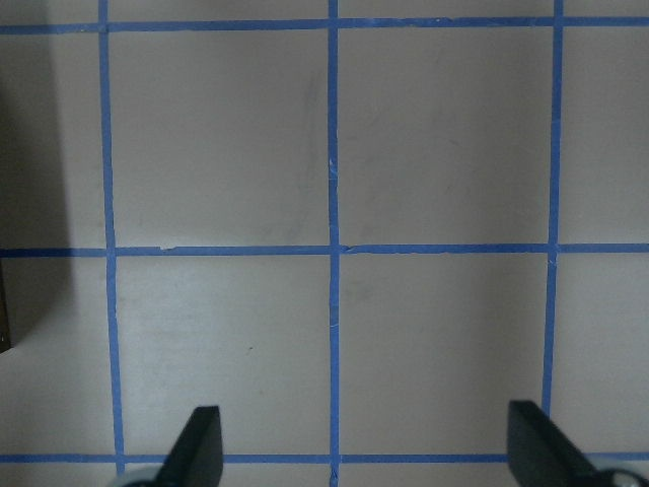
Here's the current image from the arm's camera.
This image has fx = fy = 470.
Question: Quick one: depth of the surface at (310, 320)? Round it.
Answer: ~52 cm.

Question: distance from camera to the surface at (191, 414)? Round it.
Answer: ~53 cm.

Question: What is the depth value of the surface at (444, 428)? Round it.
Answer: ~53 cm.

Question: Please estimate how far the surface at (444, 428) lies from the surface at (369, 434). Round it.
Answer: ~9 cm.

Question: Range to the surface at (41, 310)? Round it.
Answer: ~52 cm.

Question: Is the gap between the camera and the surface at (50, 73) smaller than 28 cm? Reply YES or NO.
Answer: NO.

